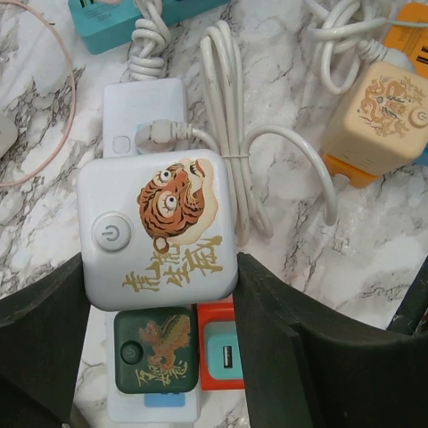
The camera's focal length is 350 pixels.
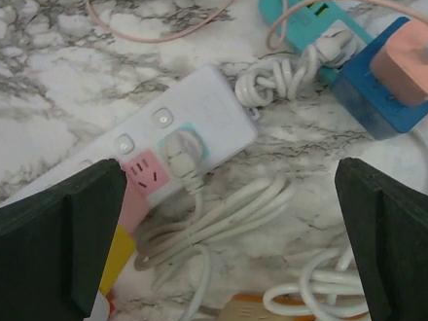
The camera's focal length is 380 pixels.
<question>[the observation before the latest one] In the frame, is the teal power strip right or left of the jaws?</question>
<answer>left</answer>
